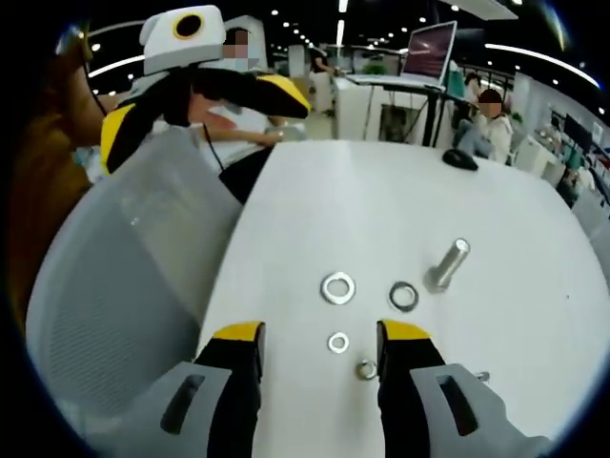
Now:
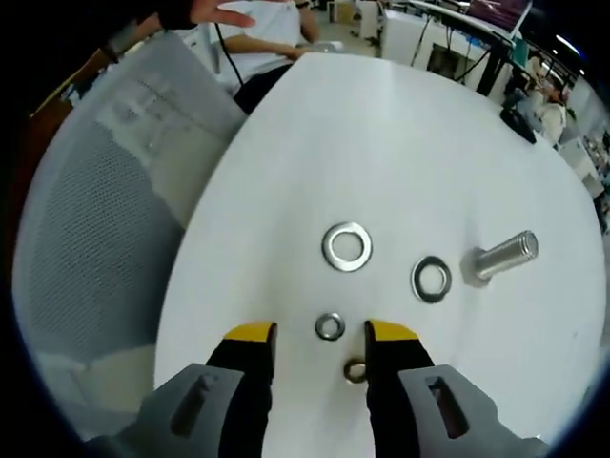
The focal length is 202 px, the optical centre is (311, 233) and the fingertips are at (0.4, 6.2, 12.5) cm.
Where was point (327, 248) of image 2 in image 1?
[324, 291]
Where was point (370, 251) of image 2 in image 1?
[354, 287]
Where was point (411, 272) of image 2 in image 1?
[386, 295]
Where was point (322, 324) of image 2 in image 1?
[331, 342]
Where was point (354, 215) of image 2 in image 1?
[338, 267]
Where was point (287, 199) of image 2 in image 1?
[288, 265]
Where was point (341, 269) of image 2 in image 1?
[337, 303]
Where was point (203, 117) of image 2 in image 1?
[201, 204]
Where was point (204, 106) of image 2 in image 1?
[201, 194]
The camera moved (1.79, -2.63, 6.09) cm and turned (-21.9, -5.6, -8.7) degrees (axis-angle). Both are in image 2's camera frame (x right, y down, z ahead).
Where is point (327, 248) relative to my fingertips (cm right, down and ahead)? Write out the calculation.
Same point in image 1: (324, 291)
Lens distortion: too large to triangulate
Depth ≈ 14.0 cm
Right of the camera = (x − centre x) × depth ÷ focal length = (327 − 311) × 14.0 ÷ 202 = 1.1 cm
Down from the camera = (y − centre y) × depth ÷ focal length = (248 − 233) × 14.0 ÷ 202 = 1.0 cm
Offset = (right, down, depth) − fingertips = (1.1, 1.0, 14.0) − (0.4, 6.2, 12.5) = (0.7, -5.2, 1.5) cm
If I closed now, would that point be between the fingertips? no
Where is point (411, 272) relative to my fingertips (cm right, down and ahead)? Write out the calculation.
Same point in image 1: (386, 295)
Lens distortion: too large to triangulate
Depth ≈ 13.1 cm
Right of the camera ≈ 7.2 cm
Down from the camera ≈ 2.8 cm
Offset = (right, down, depth) − fingertips = (7.2, 2.8, 13.1) − (0.4, 6.2, 12.5) = (6.8, -3.4, 0.6) cm
If I closed now, would that point be between the fingertips? no
